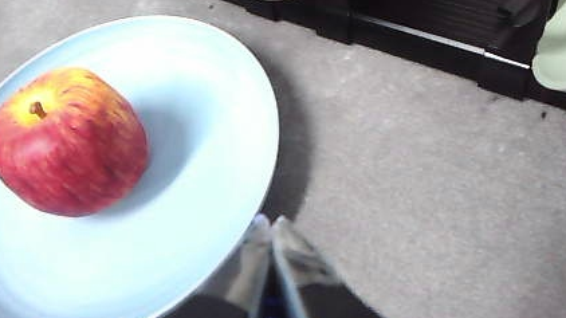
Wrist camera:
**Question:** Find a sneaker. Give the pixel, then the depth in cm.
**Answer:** Can't see any sneaker.

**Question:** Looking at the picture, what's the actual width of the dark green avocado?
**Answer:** Dark green avocado not visible.

